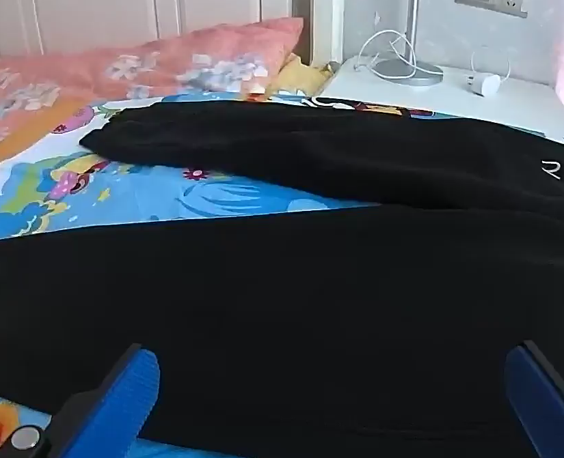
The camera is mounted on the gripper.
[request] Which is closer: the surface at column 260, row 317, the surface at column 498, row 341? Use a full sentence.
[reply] Between the surface at column 260, row 317 and the surface at column 498, row 341, the lens is nearest to the surface at column 498, row 341.
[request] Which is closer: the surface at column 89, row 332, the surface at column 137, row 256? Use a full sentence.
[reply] Between the surface at column 89, row 332 and the surface at column 137, row 256, the lens is nearest to the surface at column 89, row 332.
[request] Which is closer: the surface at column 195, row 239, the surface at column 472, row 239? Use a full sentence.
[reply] Between the surface at column 195, row 239 and the surface at column 472, row 239, the lens is nearest to the surface at column 472, row 239.
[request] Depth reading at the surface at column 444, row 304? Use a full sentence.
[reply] The estimated depth of the surface at column 444, row 304 from the camera is 11.7 in.
